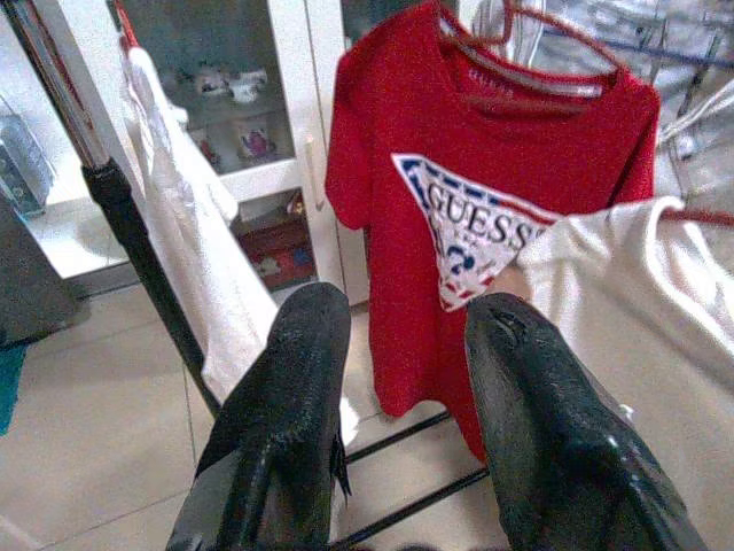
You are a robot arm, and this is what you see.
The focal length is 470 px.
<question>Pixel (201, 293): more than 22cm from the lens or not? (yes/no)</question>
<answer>Yes</answer>
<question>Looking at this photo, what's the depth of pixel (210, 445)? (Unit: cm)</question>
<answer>6.2cm</answer>
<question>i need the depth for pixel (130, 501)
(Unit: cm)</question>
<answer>87.2cm</answer>
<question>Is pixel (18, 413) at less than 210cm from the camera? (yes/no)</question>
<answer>Yes</answer>
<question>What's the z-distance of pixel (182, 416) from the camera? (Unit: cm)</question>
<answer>99.4cm</answer>
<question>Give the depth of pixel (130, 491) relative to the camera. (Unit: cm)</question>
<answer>88.4cm</answer>
